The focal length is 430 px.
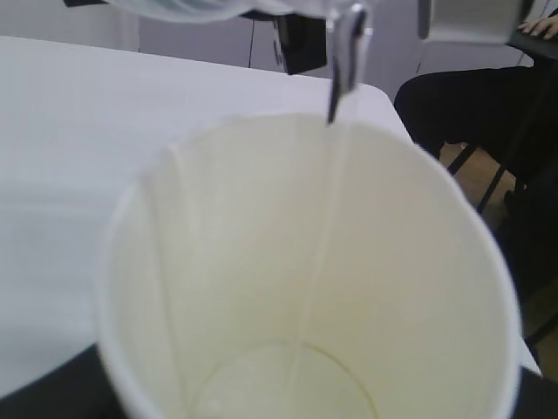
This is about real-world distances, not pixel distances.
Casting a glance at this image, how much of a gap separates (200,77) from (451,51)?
1615mm

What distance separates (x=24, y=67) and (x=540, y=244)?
85.3 cm

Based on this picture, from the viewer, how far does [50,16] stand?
0.905 m

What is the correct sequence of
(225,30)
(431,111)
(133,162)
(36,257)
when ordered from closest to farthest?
(36,257) → (133,162) → (431,111) → (225,30)

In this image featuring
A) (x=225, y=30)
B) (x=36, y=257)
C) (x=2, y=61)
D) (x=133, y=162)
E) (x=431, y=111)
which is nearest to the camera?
(x=36, y=257)

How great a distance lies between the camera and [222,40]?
149.5 cm

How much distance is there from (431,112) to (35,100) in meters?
0.926

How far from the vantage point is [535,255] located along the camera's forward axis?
822 millimetres

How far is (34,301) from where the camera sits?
207 mm

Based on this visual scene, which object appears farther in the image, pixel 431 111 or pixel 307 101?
pixel 431 111

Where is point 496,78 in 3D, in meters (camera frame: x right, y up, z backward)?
(0.522, 0.281, -1.040)

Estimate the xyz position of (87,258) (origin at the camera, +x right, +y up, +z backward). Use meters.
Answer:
(-0.103, -0.034, -0.232)

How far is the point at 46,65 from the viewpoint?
41.4cm

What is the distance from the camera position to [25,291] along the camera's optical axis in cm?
21.0

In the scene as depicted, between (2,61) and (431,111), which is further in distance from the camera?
(431,111)

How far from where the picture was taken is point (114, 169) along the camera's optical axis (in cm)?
29.9

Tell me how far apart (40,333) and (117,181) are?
0.119 m

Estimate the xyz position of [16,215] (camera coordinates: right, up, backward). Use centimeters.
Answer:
(-15.2, -1.2, -25.0)

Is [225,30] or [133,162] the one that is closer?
[133,162]

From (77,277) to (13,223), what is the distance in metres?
0.059

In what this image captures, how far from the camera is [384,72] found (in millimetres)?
1782

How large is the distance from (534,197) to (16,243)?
2.729 feet

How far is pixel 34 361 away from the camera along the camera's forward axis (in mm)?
183
